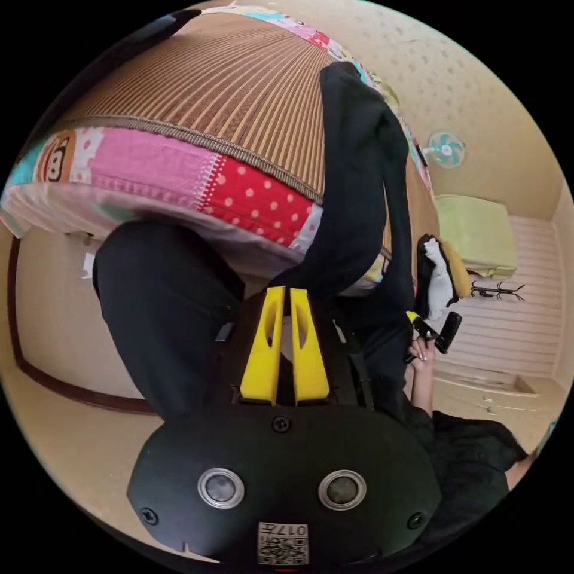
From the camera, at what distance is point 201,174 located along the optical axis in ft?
0.333

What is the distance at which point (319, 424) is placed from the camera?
0.045 metres

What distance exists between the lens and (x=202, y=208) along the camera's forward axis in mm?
122

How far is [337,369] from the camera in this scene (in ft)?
0.227

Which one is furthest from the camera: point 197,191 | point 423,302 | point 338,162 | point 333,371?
point 423,302

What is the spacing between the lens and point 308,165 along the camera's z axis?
0.152 metres

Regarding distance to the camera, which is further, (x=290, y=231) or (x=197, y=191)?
(x=290, y=231)

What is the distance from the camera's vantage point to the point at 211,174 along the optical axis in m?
0.106

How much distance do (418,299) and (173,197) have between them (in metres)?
0.736

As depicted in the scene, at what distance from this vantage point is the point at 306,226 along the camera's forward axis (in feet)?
0.575

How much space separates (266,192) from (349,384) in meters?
0.156

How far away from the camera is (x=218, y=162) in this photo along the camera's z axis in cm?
10.3

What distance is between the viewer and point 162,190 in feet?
0.311

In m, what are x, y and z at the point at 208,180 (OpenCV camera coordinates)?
(-0.065, -0.090, 0.107)

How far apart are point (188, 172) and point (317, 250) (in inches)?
5.95

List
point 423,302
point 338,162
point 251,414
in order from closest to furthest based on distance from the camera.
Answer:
point 251,414 → point 338,162 → point 423,302

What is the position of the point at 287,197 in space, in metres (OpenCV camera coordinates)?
(-0.002, -0.093, 0.147)

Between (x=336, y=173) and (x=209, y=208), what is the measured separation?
14.9 centimetres

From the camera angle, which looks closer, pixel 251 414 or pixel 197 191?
pixel 251 414

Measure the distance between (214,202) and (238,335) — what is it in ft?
0.365

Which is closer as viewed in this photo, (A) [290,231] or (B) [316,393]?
(B) [316,393]

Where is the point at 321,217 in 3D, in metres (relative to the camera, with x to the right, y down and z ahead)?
(0.035, -0.085, 0.176)

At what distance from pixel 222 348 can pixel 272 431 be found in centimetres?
4.7
